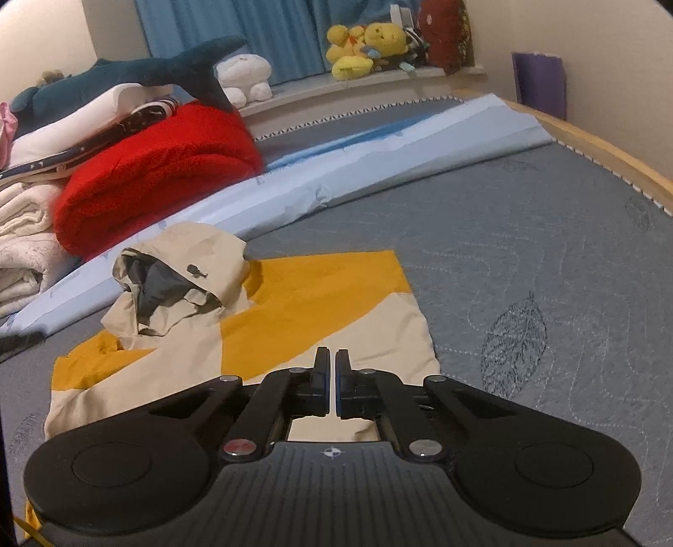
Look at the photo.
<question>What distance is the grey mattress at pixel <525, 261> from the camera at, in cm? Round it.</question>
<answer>34</answer>
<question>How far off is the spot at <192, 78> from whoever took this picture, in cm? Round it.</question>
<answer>64</answer>
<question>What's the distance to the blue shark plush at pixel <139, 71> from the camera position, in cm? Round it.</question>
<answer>59</answer>
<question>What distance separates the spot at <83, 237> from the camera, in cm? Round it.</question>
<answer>61</answer>
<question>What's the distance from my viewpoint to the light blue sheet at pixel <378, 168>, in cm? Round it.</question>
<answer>59</answer>
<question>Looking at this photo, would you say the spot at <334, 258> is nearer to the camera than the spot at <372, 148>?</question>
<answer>Yes</answer>
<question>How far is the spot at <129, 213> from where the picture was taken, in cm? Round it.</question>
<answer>62</answer>
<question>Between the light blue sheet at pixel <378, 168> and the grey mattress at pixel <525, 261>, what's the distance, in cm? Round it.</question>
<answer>35</answer>
